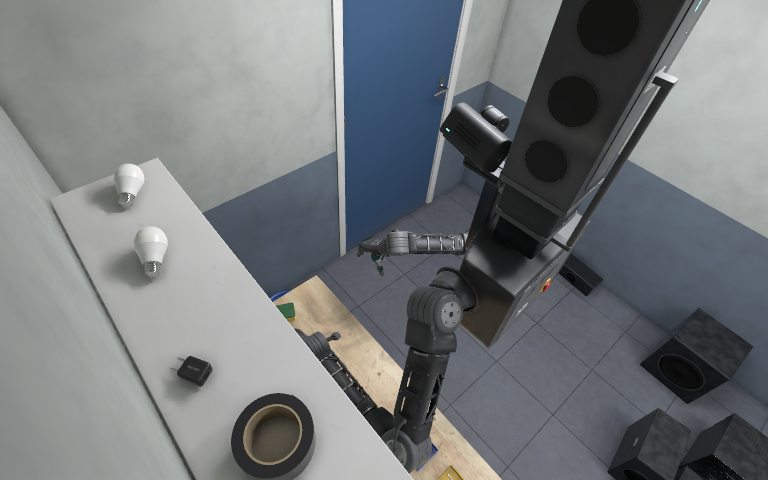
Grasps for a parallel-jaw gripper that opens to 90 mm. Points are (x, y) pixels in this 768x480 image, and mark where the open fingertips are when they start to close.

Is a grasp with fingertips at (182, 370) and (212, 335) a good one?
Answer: No

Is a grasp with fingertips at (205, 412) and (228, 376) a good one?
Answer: No

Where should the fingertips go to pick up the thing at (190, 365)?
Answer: [[185, 390], [206, 358]]

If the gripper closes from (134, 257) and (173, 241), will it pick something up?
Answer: Yes

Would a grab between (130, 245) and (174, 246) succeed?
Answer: Yes

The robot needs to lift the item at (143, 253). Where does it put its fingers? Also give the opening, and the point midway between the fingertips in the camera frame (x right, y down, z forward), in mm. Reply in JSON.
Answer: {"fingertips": [[131, 247], [170, 250]], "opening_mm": 77, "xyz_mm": [-453, 18, 825]}

